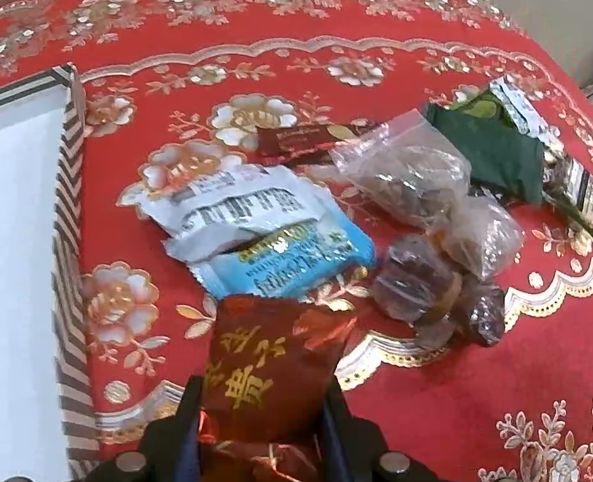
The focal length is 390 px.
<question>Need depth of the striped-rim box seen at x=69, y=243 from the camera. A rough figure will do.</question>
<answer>17 cm</answer>
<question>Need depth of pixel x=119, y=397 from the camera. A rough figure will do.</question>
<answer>16 cm</answer>
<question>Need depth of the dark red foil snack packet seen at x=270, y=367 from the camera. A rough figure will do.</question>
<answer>9 cm</answer>
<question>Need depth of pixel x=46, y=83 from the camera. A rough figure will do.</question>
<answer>22 cm</answer>
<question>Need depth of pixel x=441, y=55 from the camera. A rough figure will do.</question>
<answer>34 cm</answer>
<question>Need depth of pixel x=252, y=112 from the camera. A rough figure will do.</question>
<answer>26 cm</answer>
